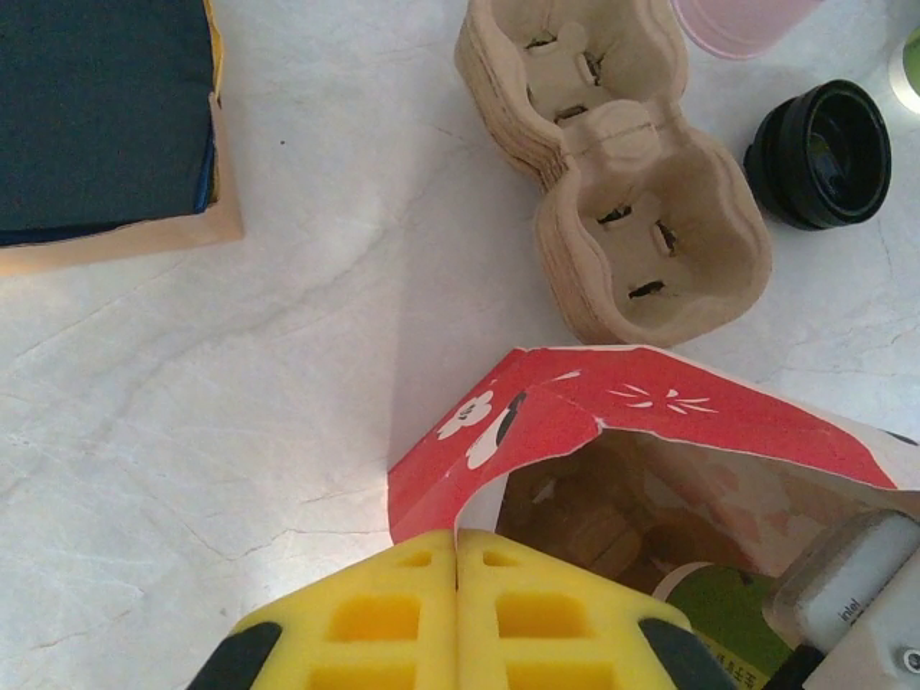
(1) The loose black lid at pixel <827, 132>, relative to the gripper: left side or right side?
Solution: right
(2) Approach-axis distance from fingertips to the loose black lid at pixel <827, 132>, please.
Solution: 32.8 centimetres
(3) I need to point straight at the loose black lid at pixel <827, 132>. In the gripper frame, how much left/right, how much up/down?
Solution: 25.0 centimetres to the right, then 3.7 centimetres up
